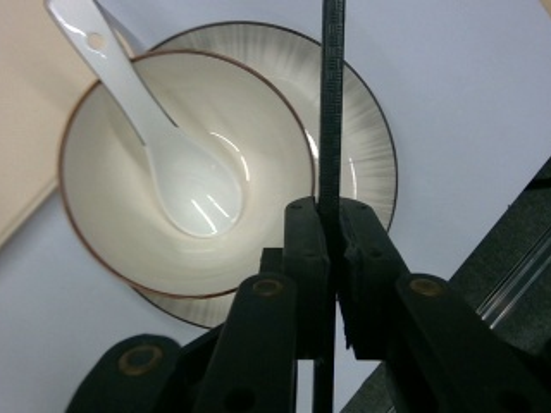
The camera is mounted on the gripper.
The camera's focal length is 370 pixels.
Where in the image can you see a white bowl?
(x=112, y=188)
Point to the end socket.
Not visible
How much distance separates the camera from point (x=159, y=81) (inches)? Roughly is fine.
7
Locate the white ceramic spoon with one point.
(x=162, y=136)
